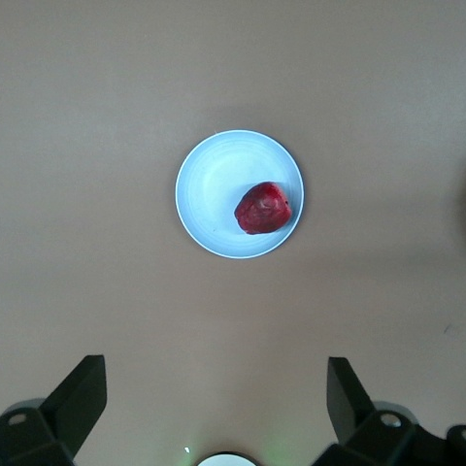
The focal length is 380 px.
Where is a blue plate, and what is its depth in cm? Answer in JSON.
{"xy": [218, 179], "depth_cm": 59.5}
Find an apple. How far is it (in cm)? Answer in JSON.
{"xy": [262, 209], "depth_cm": 54.1}
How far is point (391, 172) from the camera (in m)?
0.584
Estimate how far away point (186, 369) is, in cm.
67.2
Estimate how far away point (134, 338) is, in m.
0.665
